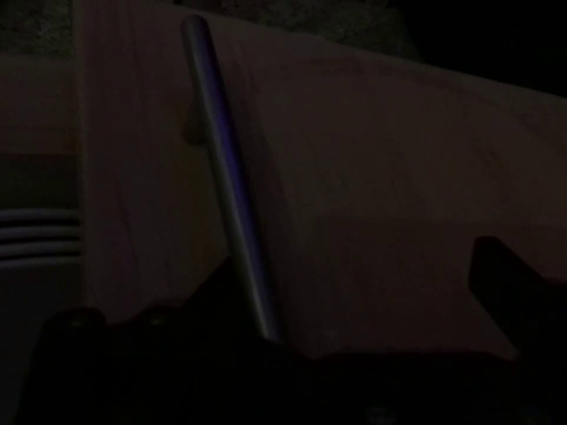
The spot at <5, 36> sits 0.594 metres from the camera.
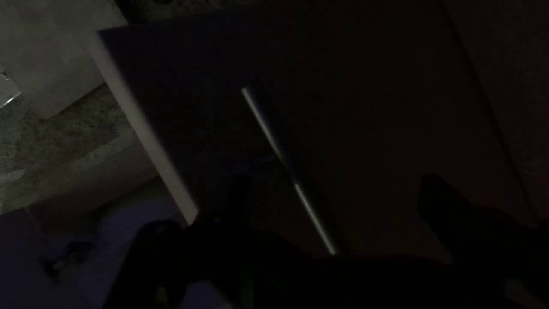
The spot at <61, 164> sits 0.924 metres from the camera.
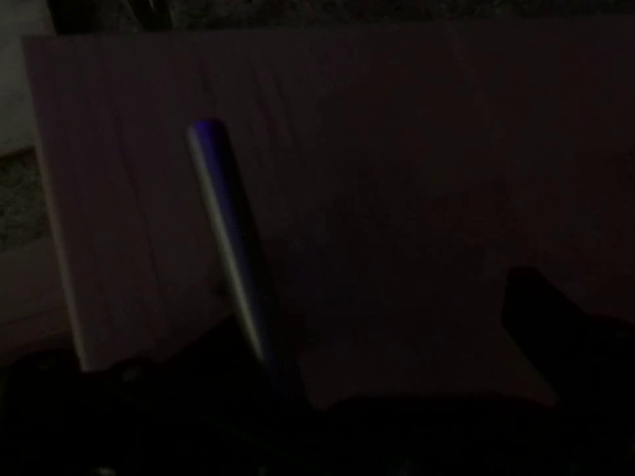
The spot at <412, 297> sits 0.189 metres from the camera.
